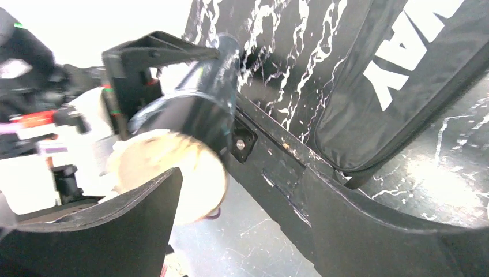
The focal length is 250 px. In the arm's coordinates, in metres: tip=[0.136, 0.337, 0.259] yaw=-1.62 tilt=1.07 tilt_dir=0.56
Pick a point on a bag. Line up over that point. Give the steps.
Bag: pixel (416, 59)
Spot straight below the gripper: (242, 174)
Gap right in the picture ≈ 0.037 m
Gap up in the picture ≈ 0.104 m
Picture right, in the arm's axes = (cos(yaw), sin(yaw)) = (cos(-1.62), sin(-1.62)) = (-0.049, -0.999)
Picture up, in the arm's axes = (-sin(yaw), cos(yaw)) = (0.999, -0.049)
Move = gap right × picture right + gap up × picture up = 0.037 × (-0.049, -0.999) + 0.104 × (0.999, -0.049) = (0.102, -0.042) m
Goal = tip + move = (0.136, 0.337) + (0.102, -0.042) = (0.238, 0.295) m
Distance to move = √(0.102² + (-0.042)²) = 0.110 m
Lined up before moving (within 0.02 m)? 0.110 ≥ 0.02, so no
